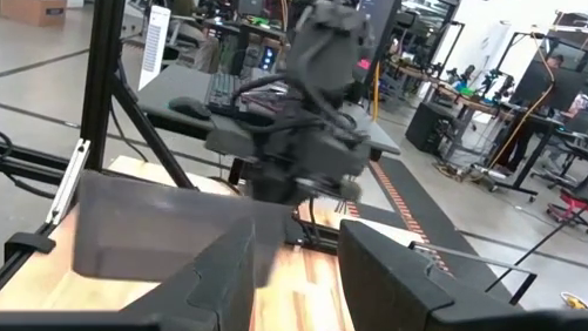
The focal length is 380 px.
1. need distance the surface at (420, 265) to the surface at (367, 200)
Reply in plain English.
About 2901 millimetres.
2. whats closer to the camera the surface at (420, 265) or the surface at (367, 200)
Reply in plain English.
The surface at (420, 265), by the look of it.
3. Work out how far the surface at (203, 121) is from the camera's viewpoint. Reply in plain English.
Around 1019 millimetres.
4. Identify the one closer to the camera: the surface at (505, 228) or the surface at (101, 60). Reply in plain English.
The surface at (101, 60) is in front.
